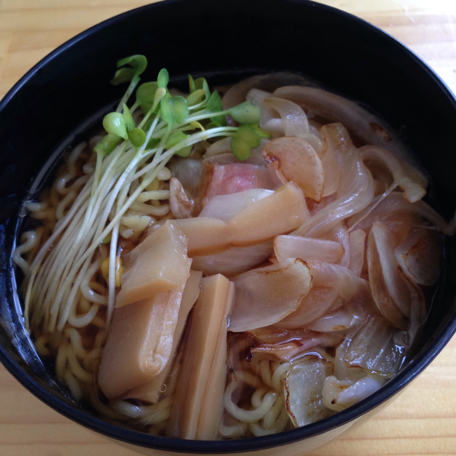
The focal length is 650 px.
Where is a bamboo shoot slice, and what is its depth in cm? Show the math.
Position in the image: (203, 363)
Endpoints: (189, 438), (219, 274)
Size in the image = √((219 - 189)² + (438 - 274)²) = 167 px
Physical size ≈ 5.0 cm
Depth = focal length × physical size / size in the image = 650 × 5.0 / 167 = 19.5 cm
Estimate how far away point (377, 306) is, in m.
0.200
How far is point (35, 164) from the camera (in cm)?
24.3
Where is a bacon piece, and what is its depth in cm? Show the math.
Position in the image: (237, 179)
Endpoints: (208, 184), (269, 174)
Size in the image = √((269 - 208)² + (184 - 174)²) = 62 px
Physical size ≈ 2.1 cm
Depth = focal length × physical size / size in the image = 650 × 2.1 / 62 = 22.0 cm
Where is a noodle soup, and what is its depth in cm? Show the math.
Position in the image: (229, 259)
Endpoints: (25, 297), (453, 224)
Size in the image = √((453 - 25)² + (297 - 224)²) = 434 px
Physical size ≈ 14.0 cm
Depth = focal length × physical size / size in the image = 650 × 14.0 / 434 = 21.0 cm
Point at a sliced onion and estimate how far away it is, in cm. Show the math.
Position in the image: (345, 117)
Endpoints: (282, 87), (424, 177)
Size in the image = √((424 - 282)² + (177 - 87)²) = 168 px
Physical size ≈ 6.2 cm
Depth = focal length × physical size / size in the image = 650 × 6.2 / 168 = 24.0 cm
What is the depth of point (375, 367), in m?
0.195
